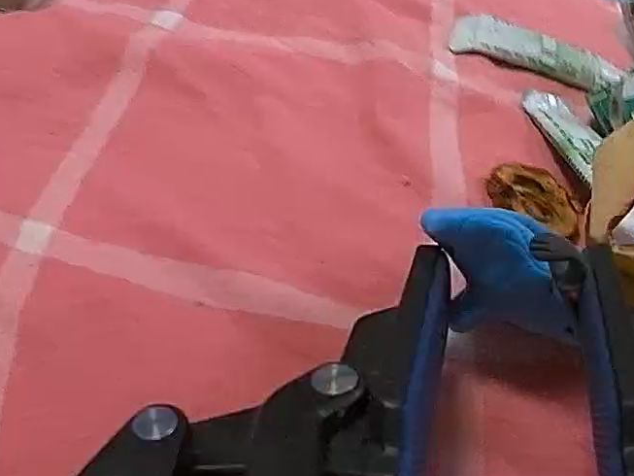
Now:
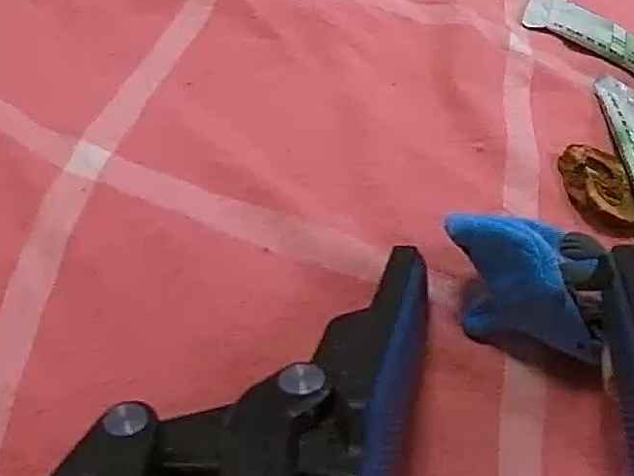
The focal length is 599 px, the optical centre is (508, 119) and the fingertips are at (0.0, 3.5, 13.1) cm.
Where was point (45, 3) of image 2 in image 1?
out of view
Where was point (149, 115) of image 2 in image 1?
[87, 186]
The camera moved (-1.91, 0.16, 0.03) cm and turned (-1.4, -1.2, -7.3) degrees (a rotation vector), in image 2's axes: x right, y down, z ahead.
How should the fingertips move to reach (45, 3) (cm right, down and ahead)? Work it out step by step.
In image 1: out of view, so can't triangulate
Depth by eye ≈ 13.5 cm
Right of the camera ≈ -13.7 cm
Down from the camera ≈ -3.4 cm
Offset = (right, down, depth) - fingertips = (-13.7, -3.4, 13.5) - (0.0, 3.5, 13.1) = (-13.7, -6.9, 0.4) cm
Would the fingertips close on that exact spot? no
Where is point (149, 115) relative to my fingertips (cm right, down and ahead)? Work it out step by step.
In image 1: (87, 186)
Lens distortion: too large to triangulate
Depth by eye ≈ 12.8 cm
Right of the camera ≈ -8.8 cm
Down from the camera ≈ -0.1 cm
Offset = (right, down, depth) - fingertips = (-8.8, -0.1, 12.8) - (0.0, 3.5, 13.1) = (-8.8, -3.6, -0.3) cm
Would the fingertips close on that exact spot? no
